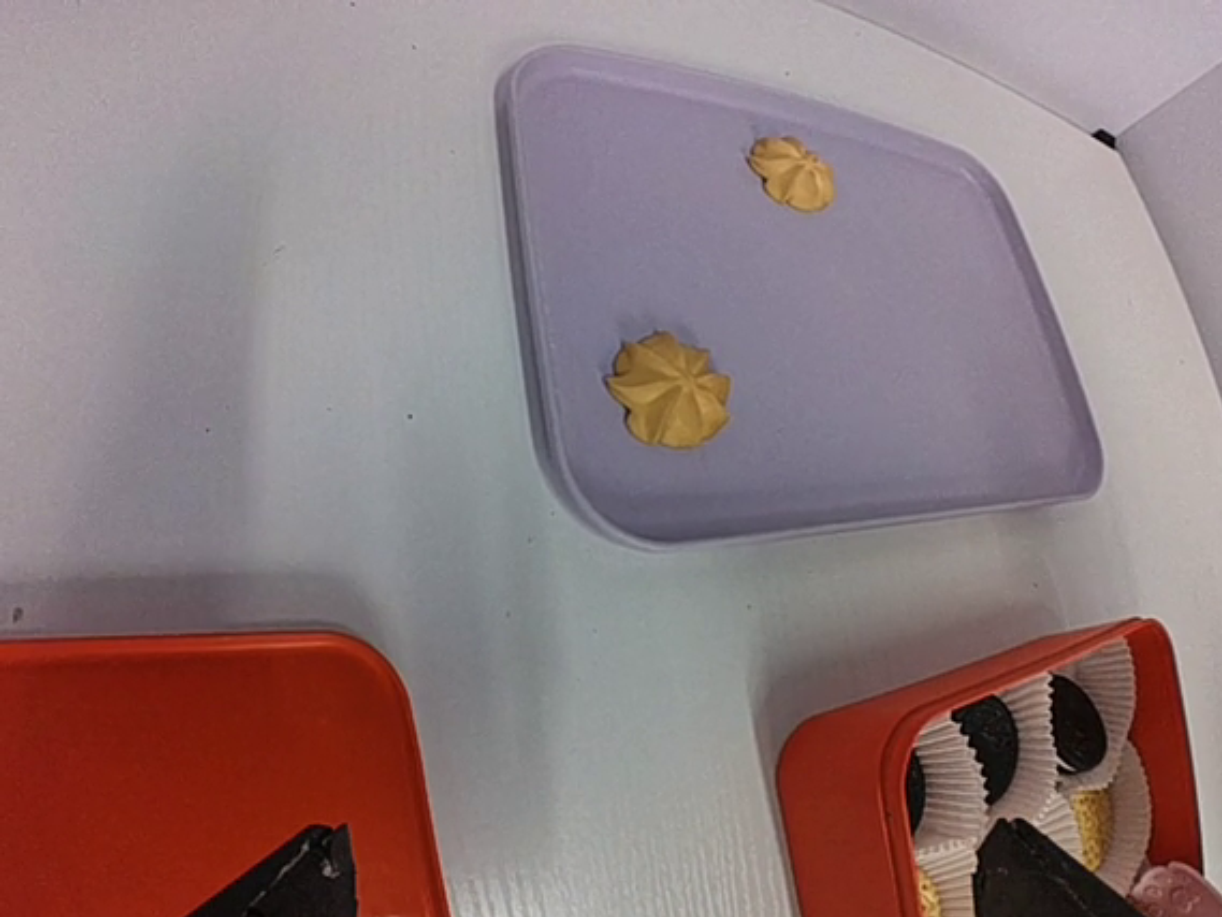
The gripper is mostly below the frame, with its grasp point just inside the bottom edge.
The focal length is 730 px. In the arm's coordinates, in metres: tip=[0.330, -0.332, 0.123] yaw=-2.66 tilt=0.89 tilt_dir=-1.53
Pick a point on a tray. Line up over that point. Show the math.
Tray: pixel (946, 409)
Going straight down, the gripper lands at: (475, 807)
Offset right in the picture ≈ 0.197 m
Offset up in the picture ≈ 0.165 m
Picture right, in the arm's axes = (cos(yaw), sin(yaw)) = (cos(-2.66), sin(-2.66)) = (-0.886, -0.463)
Picture up, in the arm's axes = (-sin(yaw), cos(yaw)) = (0.463, -0.886)
Move = offset right × picture right + offset up × picture up = 0.197 × (-0.886, -0.463) + 0.165 × (0.463, -0.886) = (-0.098, -0.237) m
New position = tip + move = (0.330, -0.332) + (-0.098, -0.237) = (0.232, -0.569) m
Distance to move = √((-0.098)² + (-0.237)²) = 0.256 m
Lined up before moving (within 0.02 m)? 0.256 ≥ 0.02, so no
